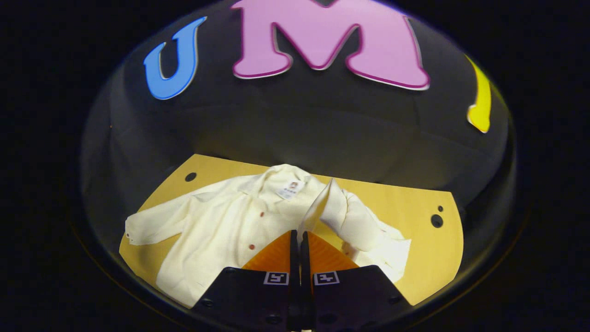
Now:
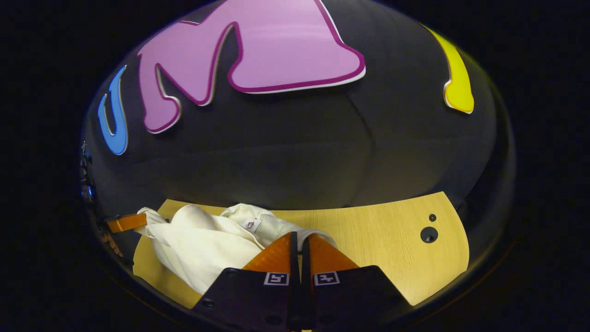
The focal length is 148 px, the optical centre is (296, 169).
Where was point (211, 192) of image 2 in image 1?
[260, 147]
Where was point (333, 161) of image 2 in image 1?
[386, 139]
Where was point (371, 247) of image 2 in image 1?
[394, 219]
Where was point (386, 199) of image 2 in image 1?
[407, 185]
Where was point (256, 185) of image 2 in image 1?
[315, 146]
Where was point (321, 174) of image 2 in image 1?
[374, 147]
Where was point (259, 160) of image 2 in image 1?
[333, 123]
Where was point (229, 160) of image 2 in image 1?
[304, 117]
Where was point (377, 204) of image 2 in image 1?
[400, 187]
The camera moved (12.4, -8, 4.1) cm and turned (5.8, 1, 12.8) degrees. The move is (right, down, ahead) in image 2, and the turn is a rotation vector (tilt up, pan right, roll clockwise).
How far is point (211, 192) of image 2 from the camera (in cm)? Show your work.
Same point in image 1: (260, 147)
Lens distortion: too large to triangulate
Depth by eye ≈ 37.3 cm
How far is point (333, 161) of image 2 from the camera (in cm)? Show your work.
Same point in image 1: (386, 139)
Lens distortion: too large to triangulate
Depth by eye ≈ 27.6 cm
